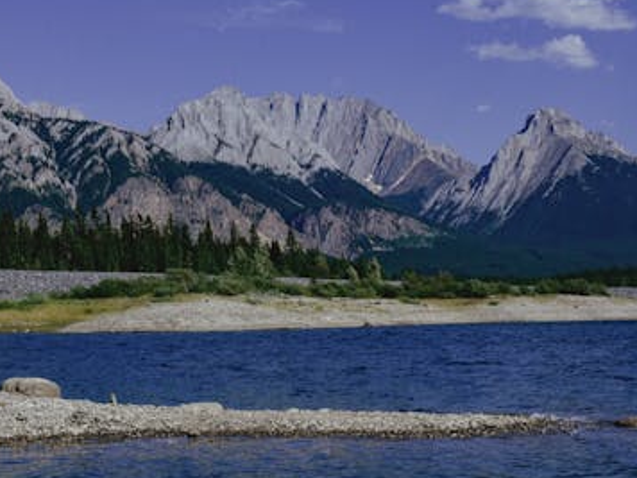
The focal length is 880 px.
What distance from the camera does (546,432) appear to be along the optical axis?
3299 centimetres

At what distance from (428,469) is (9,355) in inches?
1955

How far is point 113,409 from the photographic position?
112ft

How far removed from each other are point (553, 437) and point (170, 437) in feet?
44.9

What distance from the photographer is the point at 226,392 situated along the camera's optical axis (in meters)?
45.1

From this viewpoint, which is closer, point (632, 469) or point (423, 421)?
point (632, 469)

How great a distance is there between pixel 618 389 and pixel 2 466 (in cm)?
3337

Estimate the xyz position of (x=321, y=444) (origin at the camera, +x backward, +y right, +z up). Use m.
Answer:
(-30.19, 0.07, -7.12)

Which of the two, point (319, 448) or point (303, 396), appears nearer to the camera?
point (319, 448)

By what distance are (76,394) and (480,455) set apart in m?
22.9

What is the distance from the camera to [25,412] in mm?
31997

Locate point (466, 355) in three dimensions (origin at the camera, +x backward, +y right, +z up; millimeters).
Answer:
(-68530, 11262, -9035)

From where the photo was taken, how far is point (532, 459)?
27.9 m

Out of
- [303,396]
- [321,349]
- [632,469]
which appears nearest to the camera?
[632,469]

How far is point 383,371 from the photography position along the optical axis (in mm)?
57043

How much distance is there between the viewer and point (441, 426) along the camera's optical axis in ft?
108

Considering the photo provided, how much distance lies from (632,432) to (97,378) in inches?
1208

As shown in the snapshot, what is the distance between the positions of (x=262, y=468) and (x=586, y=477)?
9.26m

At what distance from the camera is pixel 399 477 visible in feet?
82.3

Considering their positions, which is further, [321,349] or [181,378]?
[321,349]

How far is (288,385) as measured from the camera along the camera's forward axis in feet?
160

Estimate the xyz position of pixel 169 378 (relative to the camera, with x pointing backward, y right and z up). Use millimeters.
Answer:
(-51940, -8962, -8388)

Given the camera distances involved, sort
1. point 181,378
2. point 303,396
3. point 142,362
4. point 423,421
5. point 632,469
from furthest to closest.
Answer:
1. point 142,362
2. point 181,378
3. point 303,396
4. point 423,421
5. point 632,469
